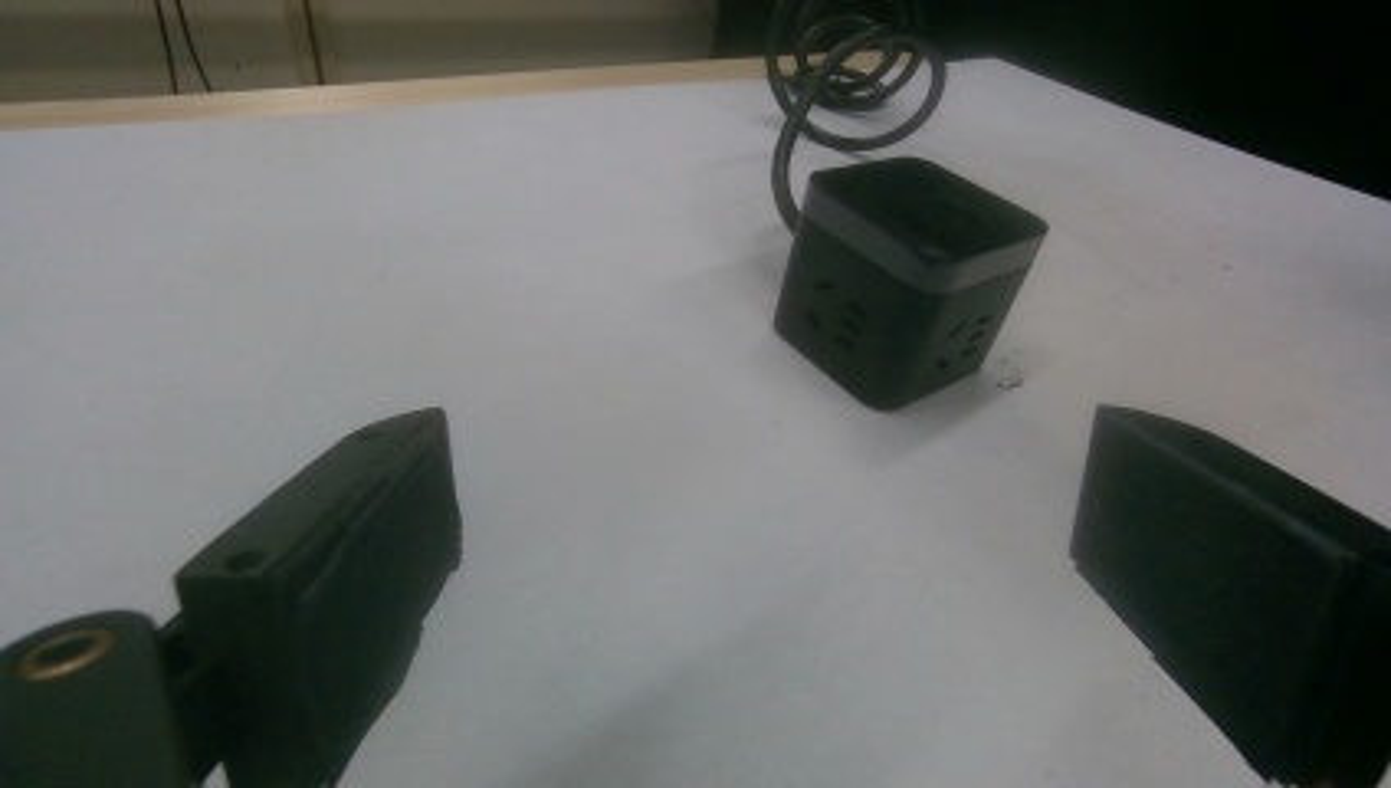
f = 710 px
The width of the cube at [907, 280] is 78 millimeters.
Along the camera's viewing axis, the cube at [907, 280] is 201 millimeters out.
